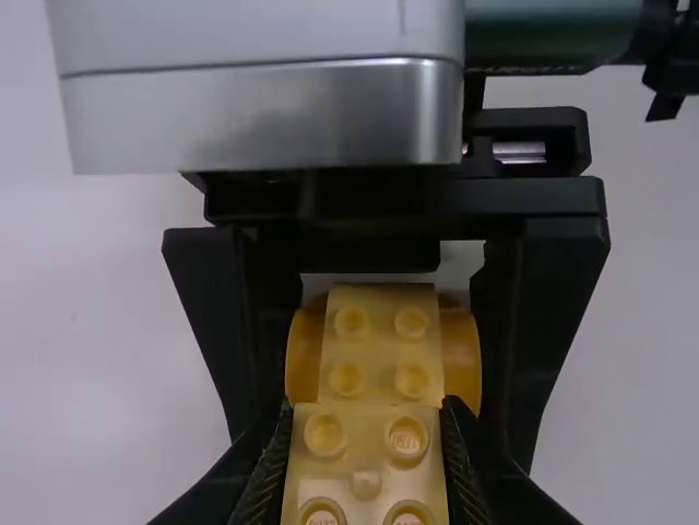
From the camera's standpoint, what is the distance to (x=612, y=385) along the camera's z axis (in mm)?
146

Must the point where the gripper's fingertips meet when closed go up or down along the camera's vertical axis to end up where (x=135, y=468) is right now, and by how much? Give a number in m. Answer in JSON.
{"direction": "down", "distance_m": 0.031}

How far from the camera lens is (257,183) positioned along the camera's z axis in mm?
99

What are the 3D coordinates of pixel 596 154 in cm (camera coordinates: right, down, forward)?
(12.4, -5.8, 22.0)

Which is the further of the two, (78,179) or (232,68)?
(78,179)

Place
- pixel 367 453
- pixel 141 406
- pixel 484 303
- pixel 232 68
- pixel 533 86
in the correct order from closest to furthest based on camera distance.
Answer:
1. pixel 232 68
2. pixel 367 453
3. pixel 484 303
4. pixel 141 406
5. pixel 533 86

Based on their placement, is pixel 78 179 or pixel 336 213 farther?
pixel 78 179

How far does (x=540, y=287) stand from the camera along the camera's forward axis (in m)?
0.090

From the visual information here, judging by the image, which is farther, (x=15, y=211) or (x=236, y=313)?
(x=15, y=211)

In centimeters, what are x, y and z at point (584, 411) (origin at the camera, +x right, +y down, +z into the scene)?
(7.5, 4.8, 14.1)

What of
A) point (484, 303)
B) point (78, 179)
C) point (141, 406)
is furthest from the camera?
point (78, 179)

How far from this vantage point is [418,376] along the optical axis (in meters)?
0.103

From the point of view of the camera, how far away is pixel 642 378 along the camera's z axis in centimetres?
14.7

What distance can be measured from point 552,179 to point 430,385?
54 millimetres

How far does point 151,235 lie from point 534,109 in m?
0.173

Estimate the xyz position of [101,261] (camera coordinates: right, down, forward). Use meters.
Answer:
(-0.116, -0.002, 0.191)

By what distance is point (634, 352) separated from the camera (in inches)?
6.00

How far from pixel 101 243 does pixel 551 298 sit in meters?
0.195

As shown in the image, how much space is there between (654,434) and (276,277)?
0.129 meters

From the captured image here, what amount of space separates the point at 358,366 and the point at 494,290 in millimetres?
39

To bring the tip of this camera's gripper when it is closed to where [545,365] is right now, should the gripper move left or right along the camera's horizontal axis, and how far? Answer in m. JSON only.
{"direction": "right", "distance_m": 0.041}

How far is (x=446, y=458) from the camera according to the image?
0.082m

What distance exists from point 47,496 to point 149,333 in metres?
0.059

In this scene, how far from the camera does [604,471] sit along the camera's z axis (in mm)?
129

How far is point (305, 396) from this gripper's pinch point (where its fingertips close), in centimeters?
2.2

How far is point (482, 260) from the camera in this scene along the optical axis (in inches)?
6.93

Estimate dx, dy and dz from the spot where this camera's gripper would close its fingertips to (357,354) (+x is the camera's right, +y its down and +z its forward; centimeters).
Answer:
(-0.1, -1.2, 1.2)
